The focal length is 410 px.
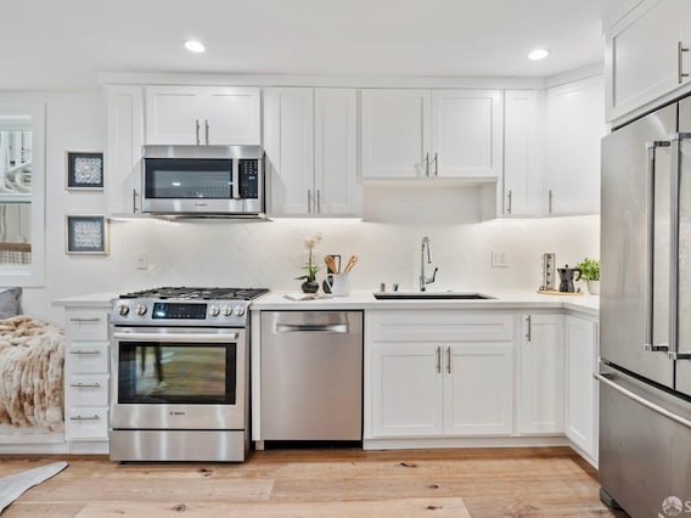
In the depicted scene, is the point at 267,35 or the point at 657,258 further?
the point at 267,35

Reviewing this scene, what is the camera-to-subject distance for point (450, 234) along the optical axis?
3100 millimetres

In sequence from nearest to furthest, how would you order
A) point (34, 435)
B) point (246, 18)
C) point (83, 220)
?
point (246, 18)
point (34, 435)
point (83, 220)

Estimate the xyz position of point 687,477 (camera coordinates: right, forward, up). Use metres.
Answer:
(1.19, 1.40, -0.76)

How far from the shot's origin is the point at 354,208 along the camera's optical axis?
9.13 ft

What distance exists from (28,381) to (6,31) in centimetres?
196

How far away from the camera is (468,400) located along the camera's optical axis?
247cm

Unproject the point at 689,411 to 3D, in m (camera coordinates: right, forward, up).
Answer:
(1.20, 1.40, -0.53)

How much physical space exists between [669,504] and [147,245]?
3.28 m

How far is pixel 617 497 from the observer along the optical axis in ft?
5.94

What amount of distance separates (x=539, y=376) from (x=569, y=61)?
6.41 feet

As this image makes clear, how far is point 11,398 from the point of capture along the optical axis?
2.40 meters

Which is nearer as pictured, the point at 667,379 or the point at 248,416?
the point at 667,379

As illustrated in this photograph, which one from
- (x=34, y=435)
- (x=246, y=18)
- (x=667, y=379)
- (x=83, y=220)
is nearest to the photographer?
(x=667, y=379)

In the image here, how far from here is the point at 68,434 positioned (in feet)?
8.14

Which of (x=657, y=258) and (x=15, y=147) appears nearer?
(x=657, y=258)

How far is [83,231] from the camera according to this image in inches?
122

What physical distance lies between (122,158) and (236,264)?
103 cm

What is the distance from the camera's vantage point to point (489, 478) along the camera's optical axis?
2219 millimetres

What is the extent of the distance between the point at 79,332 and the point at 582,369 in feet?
9.54

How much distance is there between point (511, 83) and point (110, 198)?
9.19 feet

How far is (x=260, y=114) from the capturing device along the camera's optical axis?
2.75 metres

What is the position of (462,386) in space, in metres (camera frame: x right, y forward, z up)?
(0.71, 2.47, -0.77)
